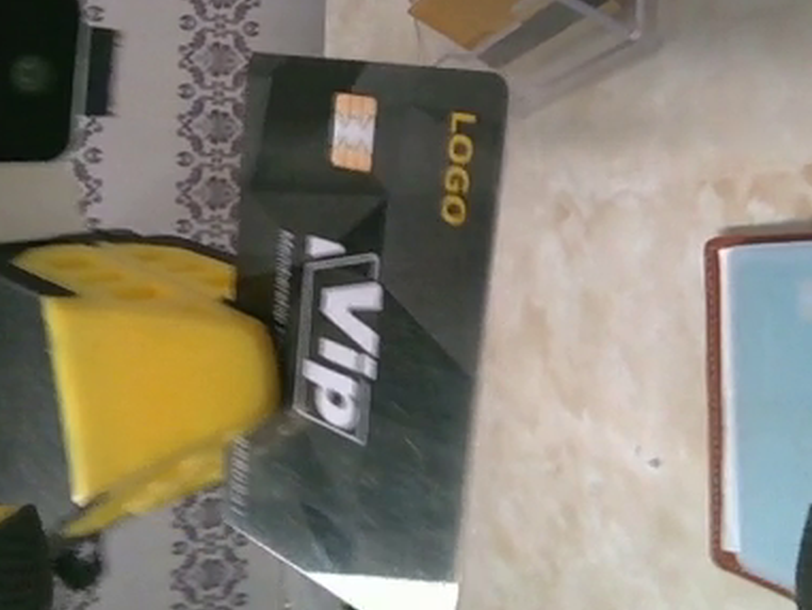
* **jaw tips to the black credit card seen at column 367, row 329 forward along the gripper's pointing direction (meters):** 0.04
